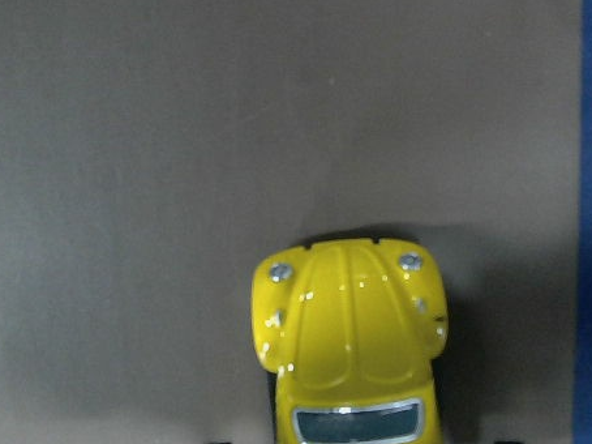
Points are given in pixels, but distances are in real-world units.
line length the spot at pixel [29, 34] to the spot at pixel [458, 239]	12.5cm
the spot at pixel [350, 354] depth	14.1cm
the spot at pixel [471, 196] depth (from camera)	16.2cm
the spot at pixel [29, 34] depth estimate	16.0cm
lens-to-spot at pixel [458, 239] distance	16.4cm
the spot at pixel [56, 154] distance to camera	16.4cm
